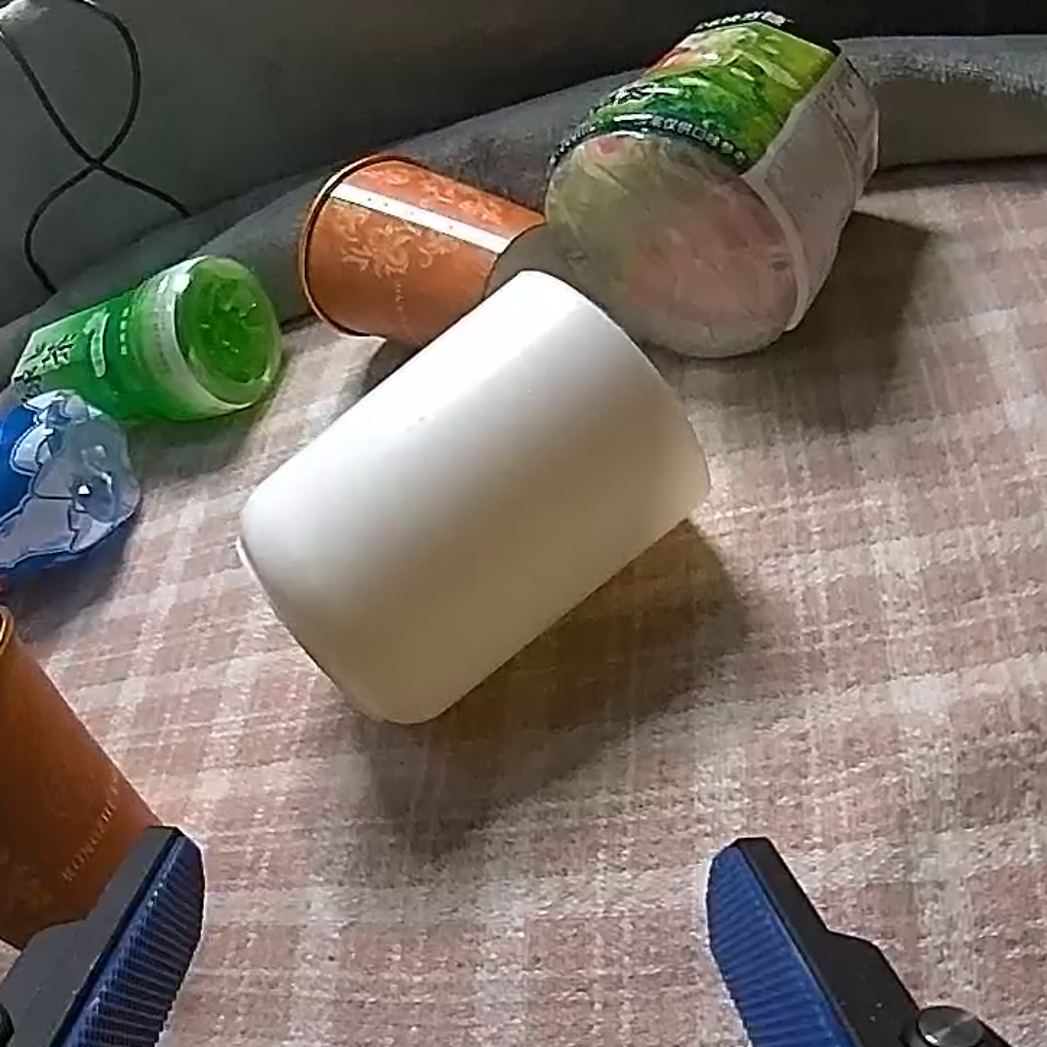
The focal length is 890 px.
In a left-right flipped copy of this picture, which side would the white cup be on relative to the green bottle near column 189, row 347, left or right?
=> Left
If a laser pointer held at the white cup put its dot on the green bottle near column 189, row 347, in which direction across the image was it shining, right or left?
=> Left
